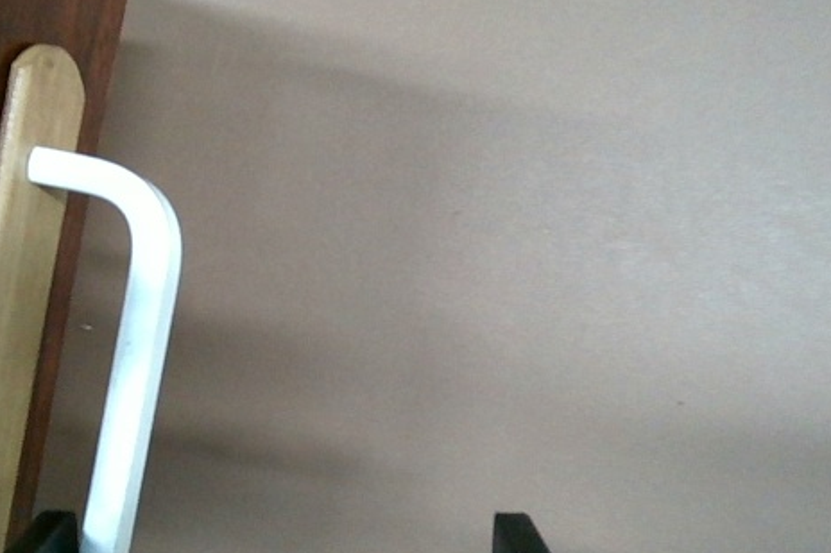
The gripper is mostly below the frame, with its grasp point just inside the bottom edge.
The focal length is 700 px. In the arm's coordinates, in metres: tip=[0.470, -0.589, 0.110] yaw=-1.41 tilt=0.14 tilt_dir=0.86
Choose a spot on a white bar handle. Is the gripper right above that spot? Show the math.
White bar handle: pixel (156, 244)
Going straight down, the gripper lands at: (333, 444)
Error right in the picture ~ -0.020 m
Error up in the picture ~ 0.070 m
Picture right, in the arm's axes = (cos(yaw), sin(yaw)) = (cos(-1.41), sin(-1.41)) = (0.160, -0.987)
Picture up, in the arm's axes = (-sin(yaw), cos(yaw)) = (0.987, 0.160)
Move = error right * picture right + error up * picture up = -0.020 * (0.160, -0.987) + 0.070 * (0.987, 0.160) = (0.066, 0.031) m
New position = tip + move = (0.470, -0.589) + (0.066, 0.031) = (0.536, -0.558) m
Length of the move = sqrt(0.066**2 + 0.031**2) = 0.073 m
Lined up (within 0.02 m)? 0.073 >= 0.02, so no
